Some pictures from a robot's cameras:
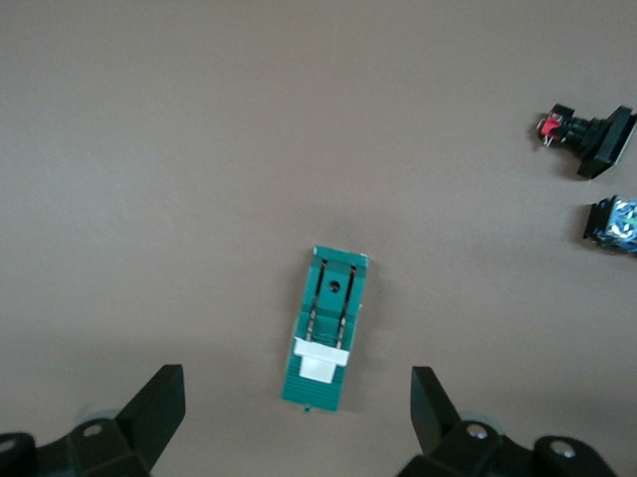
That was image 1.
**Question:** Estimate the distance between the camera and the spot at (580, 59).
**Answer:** Approx. 13.5 in

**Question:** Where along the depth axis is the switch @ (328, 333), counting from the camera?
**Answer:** Approx. 10.9 in

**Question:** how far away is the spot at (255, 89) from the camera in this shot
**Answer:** Approx. 13.6 in

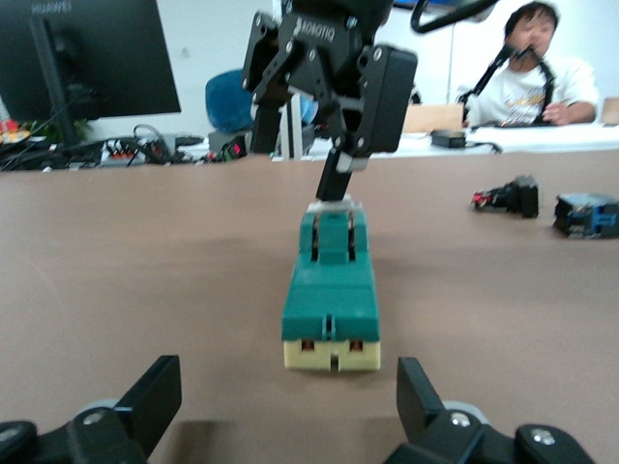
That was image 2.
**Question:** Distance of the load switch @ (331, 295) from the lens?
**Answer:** Approx. 7.0 in

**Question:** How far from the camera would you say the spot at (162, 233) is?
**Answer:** Approx. 14.5 in

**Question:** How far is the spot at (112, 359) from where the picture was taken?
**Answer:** Approx. 7.3 in

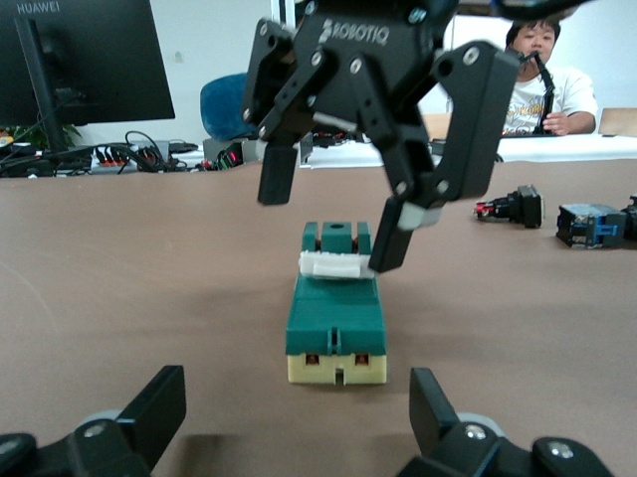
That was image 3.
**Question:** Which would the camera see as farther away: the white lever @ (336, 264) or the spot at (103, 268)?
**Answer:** The spot at (103, 268)

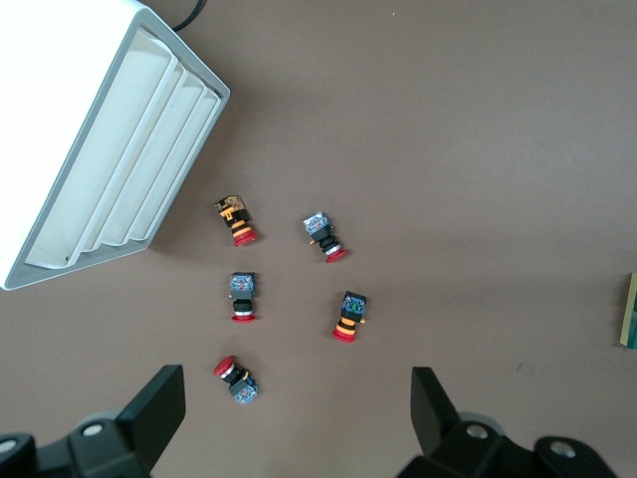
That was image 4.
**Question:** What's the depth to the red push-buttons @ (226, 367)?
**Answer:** Approx. 24.9 in

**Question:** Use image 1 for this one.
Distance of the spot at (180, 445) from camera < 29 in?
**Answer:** Yes

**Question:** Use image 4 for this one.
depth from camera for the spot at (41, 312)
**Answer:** Approx. 25.6 in

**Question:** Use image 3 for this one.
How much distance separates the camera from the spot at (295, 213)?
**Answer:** Approx. 17.8 in

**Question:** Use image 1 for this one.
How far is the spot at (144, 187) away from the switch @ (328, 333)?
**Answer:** Approx. 8.1 in

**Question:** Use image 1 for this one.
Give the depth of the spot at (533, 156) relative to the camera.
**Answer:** Approx. 13.1 in

